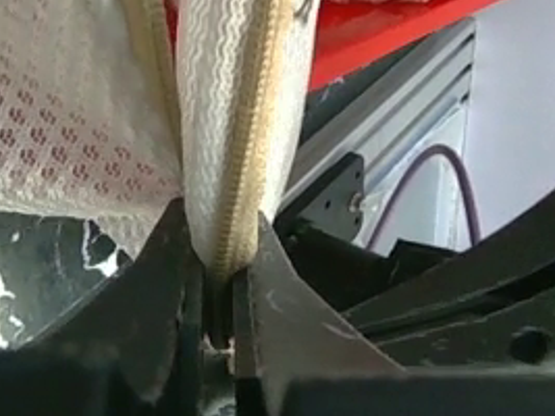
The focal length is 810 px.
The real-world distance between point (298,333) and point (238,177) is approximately 2.7 cm.
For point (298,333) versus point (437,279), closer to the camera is point (298,333).
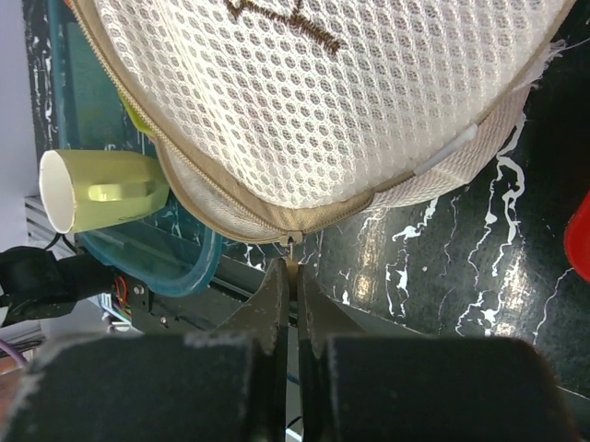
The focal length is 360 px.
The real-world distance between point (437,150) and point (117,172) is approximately 33.2 cm.
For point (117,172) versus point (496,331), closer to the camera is point (496,331).
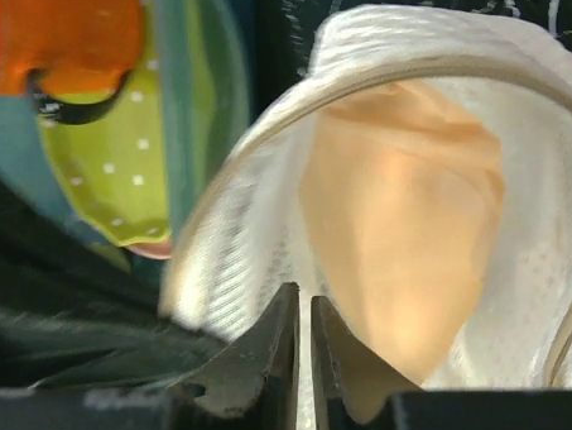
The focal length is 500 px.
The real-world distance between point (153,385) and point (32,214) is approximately 7.0 cm.
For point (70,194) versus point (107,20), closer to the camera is point (107,20).
